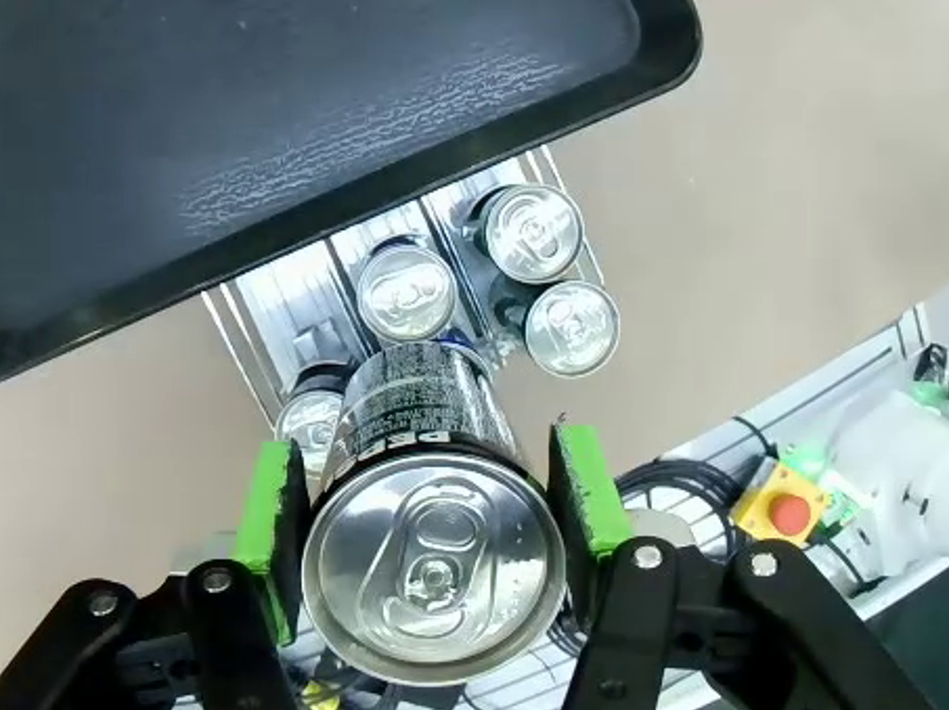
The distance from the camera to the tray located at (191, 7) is 332 mm.
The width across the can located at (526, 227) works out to 54 mm.
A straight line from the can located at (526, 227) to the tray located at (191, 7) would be 197 mm long.
